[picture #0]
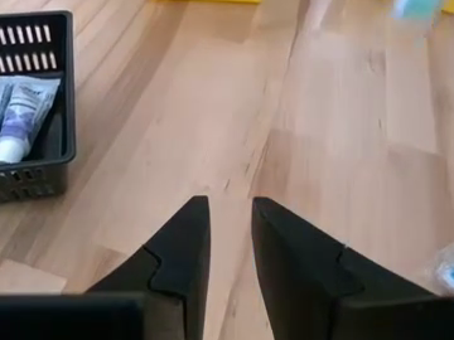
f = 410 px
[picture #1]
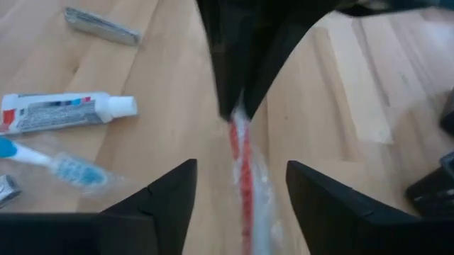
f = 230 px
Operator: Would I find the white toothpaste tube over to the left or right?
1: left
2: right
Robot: 1: left
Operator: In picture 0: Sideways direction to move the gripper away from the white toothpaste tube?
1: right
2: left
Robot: 1: right
